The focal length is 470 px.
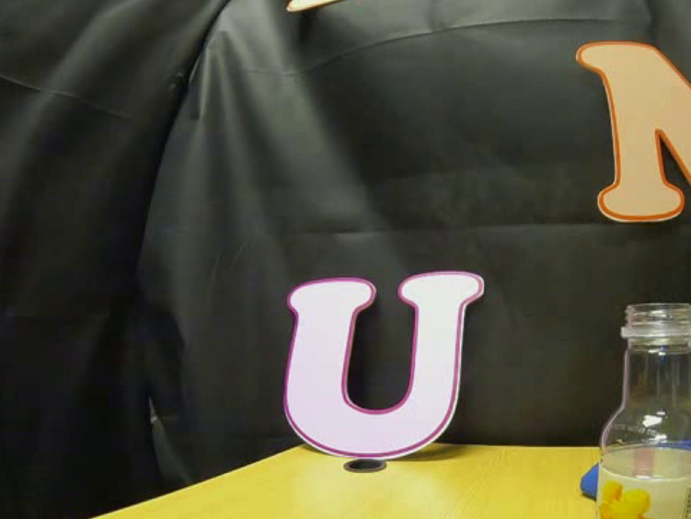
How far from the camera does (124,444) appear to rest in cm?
70.5

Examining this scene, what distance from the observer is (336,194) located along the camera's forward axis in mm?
787

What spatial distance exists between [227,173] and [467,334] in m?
0.54

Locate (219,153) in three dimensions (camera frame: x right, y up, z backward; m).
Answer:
(-0.249, 0.232, -0.845)

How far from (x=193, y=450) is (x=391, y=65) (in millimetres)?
826

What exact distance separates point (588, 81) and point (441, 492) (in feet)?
2.25

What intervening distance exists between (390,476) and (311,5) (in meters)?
1.03

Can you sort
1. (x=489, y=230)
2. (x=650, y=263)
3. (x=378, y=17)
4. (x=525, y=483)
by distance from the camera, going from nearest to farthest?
(x=525, y=483) < (x=650, y=263) < (x=489, y=230) < (x=378, y=17)

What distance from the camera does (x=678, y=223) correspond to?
1.698ft

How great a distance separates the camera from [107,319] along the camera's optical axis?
735 millimetres

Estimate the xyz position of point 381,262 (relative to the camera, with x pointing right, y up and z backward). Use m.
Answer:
(0.057, -0.005, -0.746)

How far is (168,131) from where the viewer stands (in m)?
0.87

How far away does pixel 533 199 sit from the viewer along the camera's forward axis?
63.0 centimetres

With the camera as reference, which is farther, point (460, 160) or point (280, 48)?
point (280, 48)

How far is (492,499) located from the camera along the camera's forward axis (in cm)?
40.1

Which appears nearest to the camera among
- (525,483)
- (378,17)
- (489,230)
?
(525,483)

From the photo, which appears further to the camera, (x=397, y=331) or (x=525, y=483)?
(x=397, y=331)

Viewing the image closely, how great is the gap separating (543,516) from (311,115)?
2.621 ft

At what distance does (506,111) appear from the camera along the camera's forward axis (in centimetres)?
65.6

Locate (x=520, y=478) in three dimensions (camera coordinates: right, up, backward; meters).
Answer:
(0.197, -0.294, -0.459)

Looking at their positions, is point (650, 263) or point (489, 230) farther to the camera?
point (489, 230)

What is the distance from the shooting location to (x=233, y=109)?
86.7cm

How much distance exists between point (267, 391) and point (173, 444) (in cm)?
21.9
